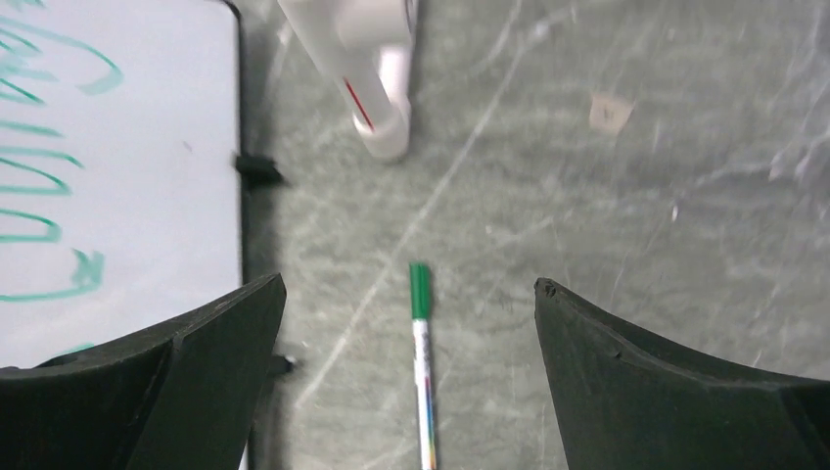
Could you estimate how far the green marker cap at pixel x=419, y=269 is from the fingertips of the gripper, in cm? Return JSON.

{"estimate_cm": 15.6}

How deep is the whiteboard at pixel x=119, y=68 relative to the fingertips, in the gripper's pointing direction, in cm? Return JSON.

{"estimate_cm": 21.2}

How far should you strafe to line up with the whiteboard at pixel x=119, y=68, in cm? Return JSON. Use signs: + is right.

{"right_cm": -22.0}

